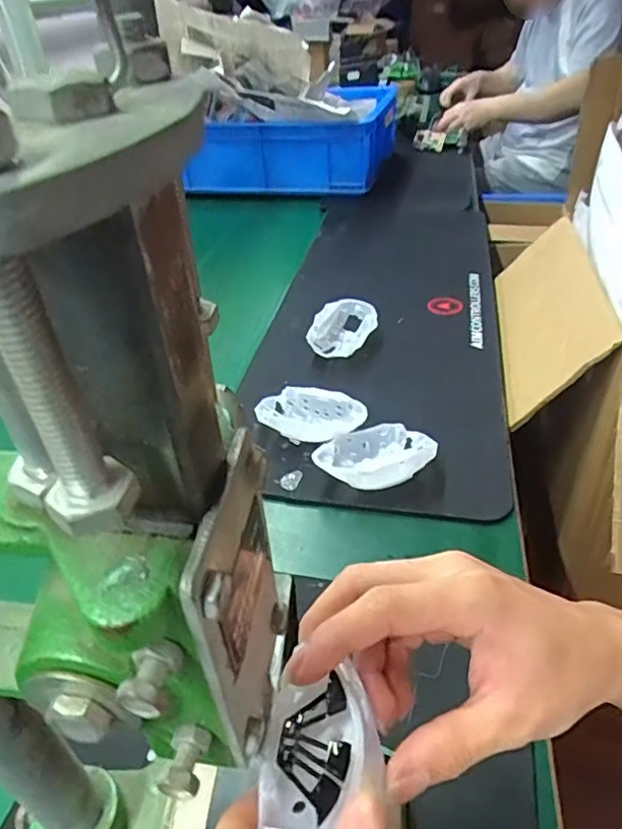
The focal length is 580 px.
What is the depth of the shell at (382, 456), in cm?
55.3
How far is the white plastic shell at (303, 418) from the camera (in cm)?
61.0
